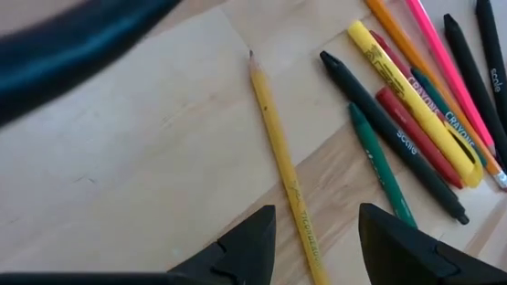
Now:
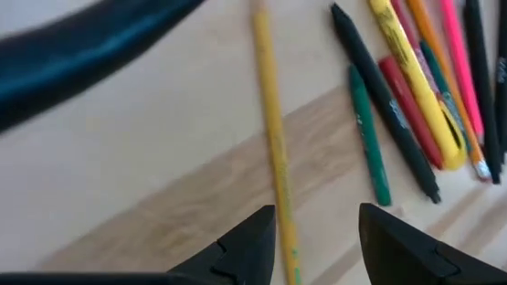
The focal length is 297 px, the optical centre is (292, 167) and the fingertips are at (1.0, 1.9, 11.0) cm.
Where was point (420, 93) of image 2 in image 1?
[422, 117]
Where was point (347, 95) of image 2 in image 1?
[352, 132]
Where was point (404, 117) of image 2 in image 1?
[412, 143]
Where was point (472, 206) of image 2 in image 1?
[502, 220]
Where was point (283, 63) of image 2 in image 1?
[286, 114]
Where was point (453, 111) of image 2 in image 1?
[459, 129]
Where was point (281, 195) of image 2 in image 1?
[306, 243]
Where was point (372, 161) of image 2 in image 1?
[390, 192]
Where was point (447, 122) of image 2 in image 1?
[455, 140]
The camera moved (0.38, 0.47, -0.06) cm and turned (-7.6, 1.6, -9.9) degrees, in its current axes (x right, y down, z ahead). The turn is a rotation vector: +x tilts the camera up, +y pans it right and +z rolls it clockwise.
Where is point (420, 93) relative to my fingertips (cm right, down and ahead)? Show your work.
Match in image 1: (422, 117)
Lens distortion: small
With the camera's turn undone = (422, 117) rotated by (7.6, -1.6, 9.9) degrees = (426, 100)
Parallax in y = 100 − 93 = 7 px, too small to triangulate
Estimated depth ≈ 18.5 cm
Right of the camera = (x − centre x) × depth / focal length = (420 − 292) × 18.5 / 297 = 8.0 cm
Down from the camera = (y − centre y) × depth / focal length = (93 − 167) × 18.5 / 297 = -4.6 cm
Offset = (right, down, depth) − fingertips = (8.0, -4.6, 18.5) − (1.0, 1.9, 11.0) = (7.0, -6.5, 7.5) cm
If I closed now, would that point be between the fingertips? no
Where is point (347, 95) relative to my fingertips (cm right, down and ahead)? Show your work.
Match in image 1: (352, 132)
Lens distortion: small
With the camera's turn undone = (352, 132) rotated by (7.6, -1.6, 9.9) degrees = (353, 102)
Parallax in y = 102 − 95 = 7 px, too small to triangulate
Estimated depth ≈ 16.9 cm
Right of the camera = (x − centre x) × depth / focal length = (347 − 292) × 16.9 / 297 = 3.1 cm
Down from the camera = (y − centre y) × depth / focal length = (95 − 167) × 16.9 / 297 = -4.1 cm
Offset = (right, down, depth) − fingertips = (3.1, -4.1, 16.9) − (1.0, 1.9, 11.0) = (2.1, -6.0, 5.9) cm
If I closed now, would that point be between the fingertips? no
